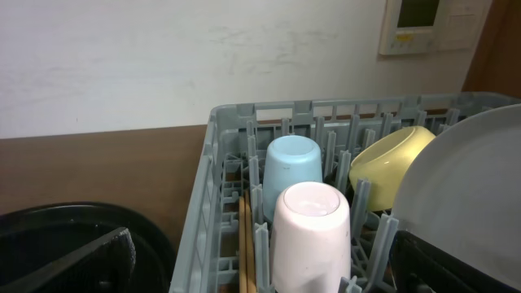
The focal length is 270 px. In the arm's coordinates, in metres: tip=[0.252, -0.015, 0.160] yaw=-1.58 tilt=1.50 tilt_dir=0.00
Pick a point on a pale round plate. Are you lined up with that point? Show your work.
Pale round plate: at (457, 206)
Spot straight below the gripper: below the picture
Gap right in the picture ≈ 0.167 m
Gap up in the picture ≈ 0.108 m
Picture right, in the arm's axes = (cos(yaw), sin(yaw)) = (cos(-1.58), sin(-1.58)) = (-0.009, -1.000)
Picture up, in the arm's axes = (-sin(yaw), cos(yaw)) = (1.000, -0.009)
Move = gap right × picture right + gap up × picture up = 0.167 × (-0.009, -1.000) + 0.108 × (1.000, -0.009) = (0.106, -0.168) m
New position = tip + move = (0.252, -0.015) + (0.106, -0.168) = (0.358, -0.183) m
Length of the move = √(0.106² + (-0.168)²) = 0.199 m
Lined up (within 0.02 m)? 0.199 ≥ 0.02, so no
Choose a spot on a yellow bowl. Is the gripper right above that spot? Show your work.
Yellow bowl: at (380, 165)
Spot straight below the gripper: below the picture
Gap right in the picture ≈ 0.122 m
Gap up in the picture ≈ 0.162 m
Picture right, in the arm's axes = (cos(yaw), sin(yaw)) = (cos(-1.58), sin(-1.58)) = (-0.009, -1.000)
Picture up, in the arm's axes = (-sin(yaw), cos(yaw)) = (1.000, -0.009)
Move = gap right × picture right + gap up × picture up = 0.122 × (-0.009, -1.000) + 0.162 × (1.000, -0.009) = (0.161, -0.123) m
New position = tip + move = (0.252, -0.015) + (0.161, -0.123) = (0.413, -0.138) m
Length of the move = √(0.161² + (-0.123)²) = 0.203 m
Lined up (within 0.02 m)? 0.203 ≥ 0.02, so no
